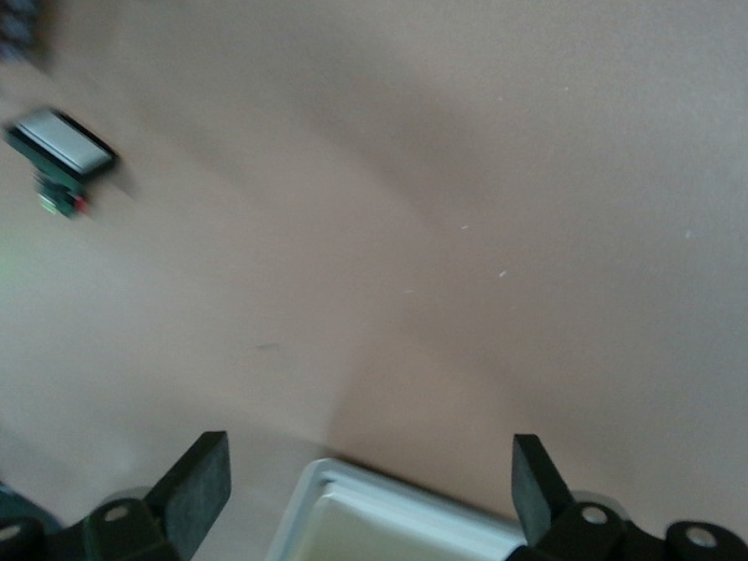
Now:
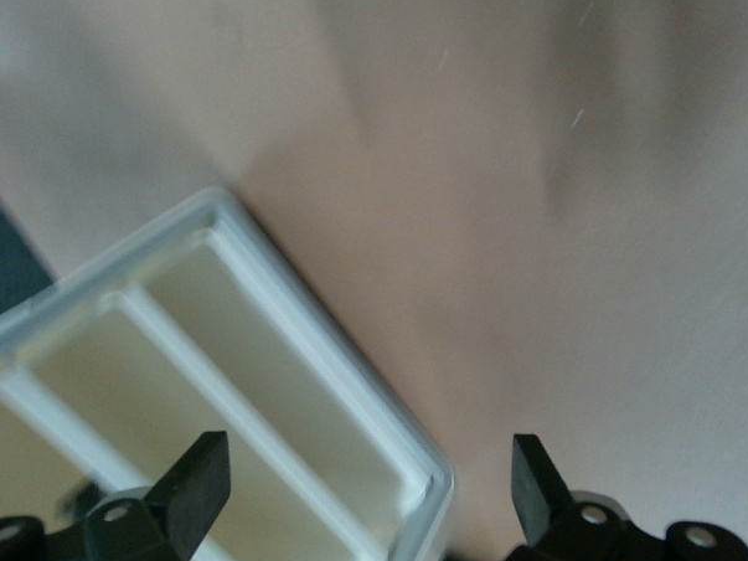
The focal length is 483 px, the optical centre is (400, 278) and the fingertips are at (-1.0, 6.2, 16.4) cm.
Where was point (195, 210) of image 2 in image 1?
[308, 487]
